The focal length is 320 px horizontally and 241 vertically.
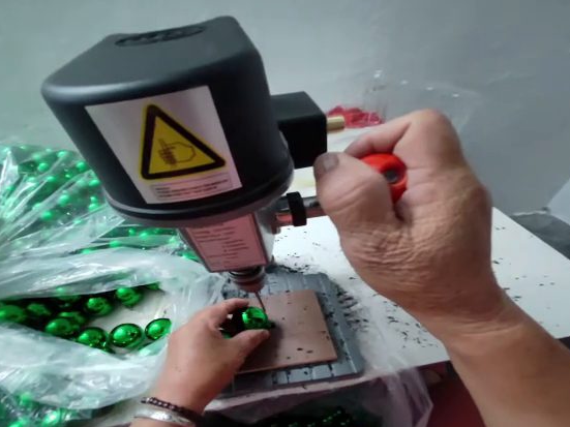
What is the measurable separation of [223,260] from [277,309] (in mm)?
185

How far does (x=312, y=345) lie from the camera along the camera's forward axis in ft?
0.99

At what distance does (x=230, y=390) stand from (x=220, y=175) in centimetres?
29.3

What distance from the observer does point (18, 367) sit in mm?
266

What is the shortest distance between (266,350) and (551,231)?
159.6 cm

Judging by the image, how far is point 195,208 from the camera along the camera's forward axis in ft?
0.45

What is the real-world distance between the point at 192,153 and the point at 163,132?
1.2 centimetres

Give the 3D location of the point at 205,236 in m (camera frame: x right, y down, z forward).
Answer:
(-0.045, 0.017, 0.181)

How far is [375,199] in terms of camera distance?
4.81 inches

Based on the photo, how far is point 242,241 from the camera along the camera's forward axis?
7.49 inches

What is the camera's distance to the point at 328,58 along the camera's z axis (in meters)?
0.82

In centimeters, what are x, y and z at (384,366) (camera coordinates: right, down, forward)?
(10.2, 20.3, 29.7)

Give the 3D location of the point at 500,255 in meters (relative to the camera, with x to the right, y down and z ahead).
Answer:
(0.289, 0.075, 0.435)

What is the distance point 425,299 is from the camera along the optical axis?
13.0 centimetres

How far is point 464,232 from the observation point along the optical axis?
0.405ft

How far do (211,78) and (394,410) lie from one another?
0.41 metres

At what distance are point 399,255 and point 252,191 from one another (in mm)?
69

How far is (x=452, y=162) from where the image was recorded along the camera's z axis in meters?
0.13
